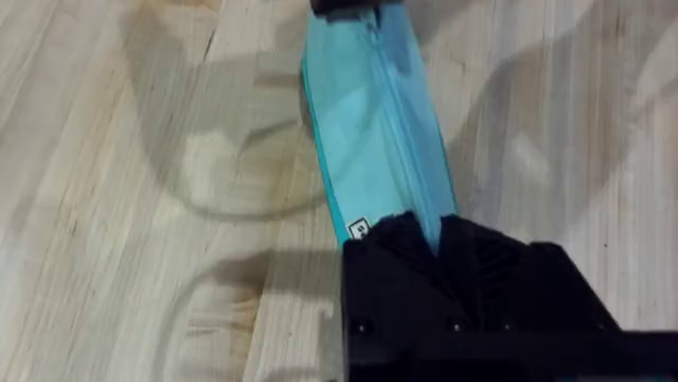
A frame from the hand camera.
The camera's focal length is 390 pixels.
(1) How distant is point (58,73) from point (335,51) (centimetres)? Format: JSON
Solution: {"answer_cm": 24.4}
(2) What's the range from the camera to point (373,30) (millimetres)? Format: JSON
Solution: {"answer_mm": 198}
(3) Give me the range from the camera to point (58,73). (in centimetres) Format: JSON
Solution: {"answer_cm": 31.3}
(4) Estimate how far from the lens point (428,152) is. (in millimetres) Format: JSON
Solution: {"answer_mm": 198}
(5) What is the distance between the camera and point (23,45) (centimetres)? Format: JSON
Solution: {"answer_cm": 31.8}
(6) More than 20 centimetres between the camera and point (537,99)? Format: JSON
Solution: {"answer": true}
